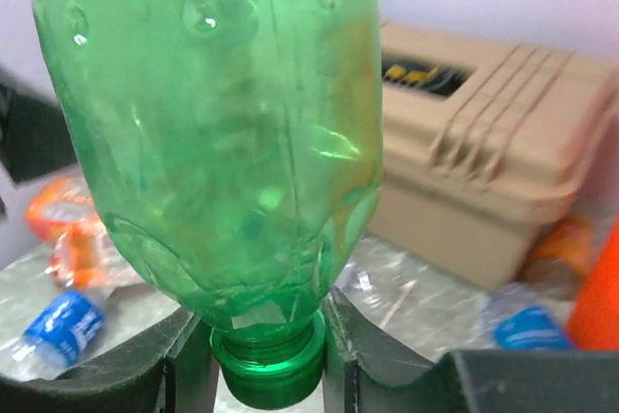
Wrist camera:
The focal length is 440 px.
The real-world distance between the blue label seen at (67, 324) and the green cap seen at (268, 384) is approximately 47cm.
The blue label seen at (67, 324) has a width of 6cm.
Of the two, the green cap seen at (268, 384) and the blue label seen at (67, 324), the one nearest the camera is the green cap.
